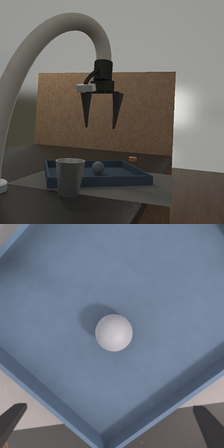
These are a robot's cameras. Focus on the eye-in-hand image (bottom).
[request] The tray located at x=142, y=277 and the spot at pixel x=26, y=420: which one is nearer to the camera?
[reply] tray located at x=142, y=277
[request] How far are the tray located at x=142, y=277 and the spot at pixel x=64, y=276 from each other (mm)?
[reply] 90
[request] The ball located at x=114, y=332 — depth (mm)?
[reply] 238
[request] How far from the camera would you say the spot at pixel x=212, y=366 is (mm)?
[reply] 282
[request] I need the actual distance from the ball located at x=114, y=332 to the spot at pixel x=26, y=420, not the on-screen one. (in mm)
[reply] 205
